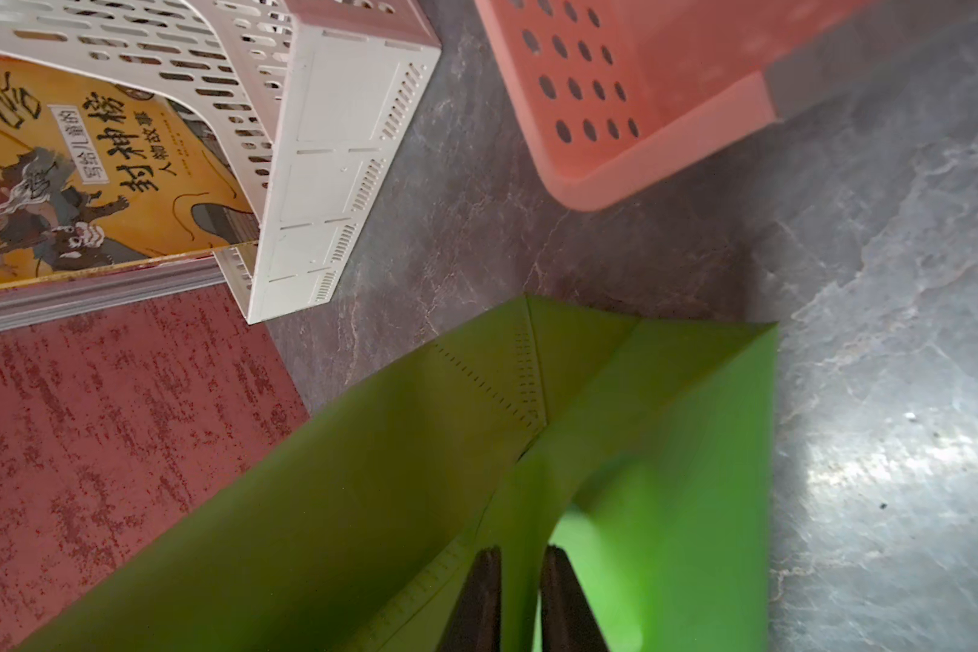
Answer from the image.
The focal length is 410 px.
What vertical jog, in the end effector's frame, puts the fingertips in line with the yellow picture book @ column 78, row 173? Move the gripper 6.0 centimeters up.
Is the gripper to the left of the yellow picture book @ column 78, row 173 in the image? Nope.
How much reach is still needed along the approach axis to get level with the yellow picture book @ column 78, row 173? Close to 22.5 centimeters.
